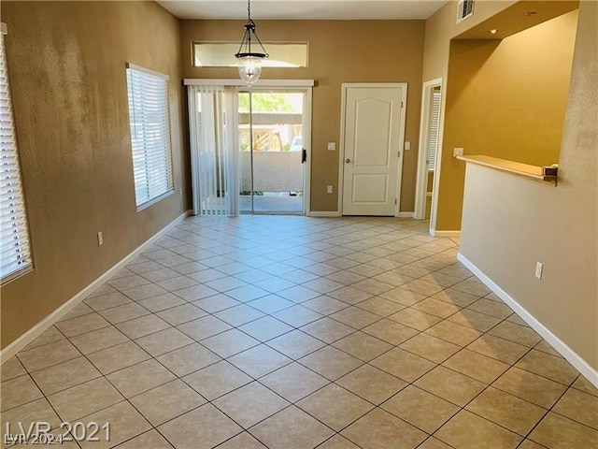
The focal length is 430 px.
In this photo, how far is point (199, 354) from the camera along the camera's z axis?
2826 millimetres

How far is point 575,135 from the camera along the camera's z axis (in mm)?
2766

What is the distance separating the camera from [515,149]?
5395 mm

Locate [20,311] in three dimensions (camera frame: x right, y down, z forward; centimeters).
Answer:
(-184, 58, 288)

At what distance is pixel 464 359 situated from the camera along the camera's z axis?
2.80 meters

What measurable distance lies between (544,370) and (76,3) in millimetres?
4399

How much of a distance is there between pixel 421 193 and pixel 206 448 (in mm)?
5555

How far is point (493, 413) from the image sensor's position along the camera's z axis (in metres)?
2.27

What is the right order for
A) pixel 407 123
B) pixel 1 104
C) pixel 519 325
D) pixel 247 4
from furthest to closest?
pixel 407 123
pixel 247 4
pixel 519 325
pixel 1 104

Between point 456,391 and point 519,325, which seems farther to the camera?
point 519,325

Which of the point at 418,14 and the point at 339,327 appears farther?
the point at 418,14

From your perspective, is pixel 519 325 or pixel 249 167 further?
pixel 249 167

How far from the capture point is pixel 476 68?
5.21m

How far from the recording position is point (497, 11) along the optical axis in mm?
3783

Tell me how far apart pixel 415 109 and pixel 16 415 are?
611 centimetres

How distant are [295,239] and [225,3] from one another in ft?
10.4

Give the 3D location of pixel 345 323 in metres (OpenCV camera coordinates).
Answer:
(0.35, 0.75, 3.30)

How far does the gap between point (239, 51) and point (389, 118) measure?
246cm

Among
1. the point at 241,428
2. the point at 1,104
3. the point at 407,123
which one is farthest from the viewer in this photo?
the point at 407,123

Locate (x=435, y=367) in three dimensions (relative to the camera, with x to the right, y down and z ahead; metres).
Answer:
(0.85, 0.89, 2.71)

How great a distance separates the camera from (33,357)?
278 centimetres

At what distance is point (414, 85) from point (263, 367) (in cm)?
526

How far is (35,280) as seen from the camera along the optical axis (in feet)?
10.0
